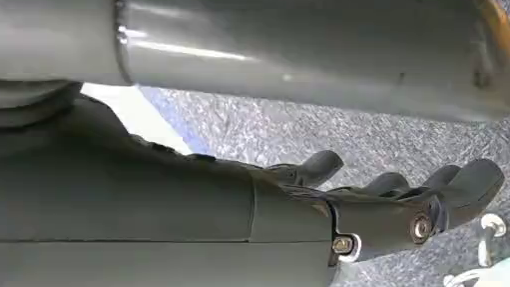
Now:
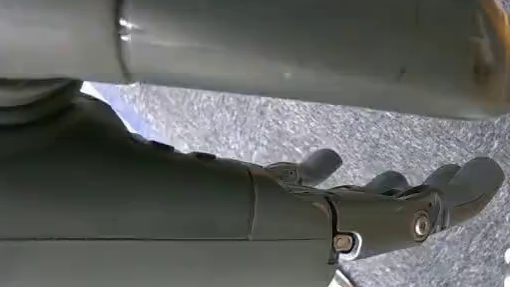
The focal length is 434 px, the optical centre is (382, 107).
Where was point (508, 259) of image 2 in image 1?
[484, 224]
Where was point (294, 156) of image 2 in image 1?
hidden
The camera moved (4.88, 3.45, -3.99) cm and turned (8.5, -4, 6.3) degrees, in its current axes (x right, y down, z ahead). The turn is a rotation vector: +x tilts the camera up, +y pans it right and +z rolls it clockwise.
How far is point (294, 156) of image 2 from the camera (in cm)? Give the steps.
Same point in image 1: hidden, so can't triangulate
Depth by eye ~ 115.1 cm
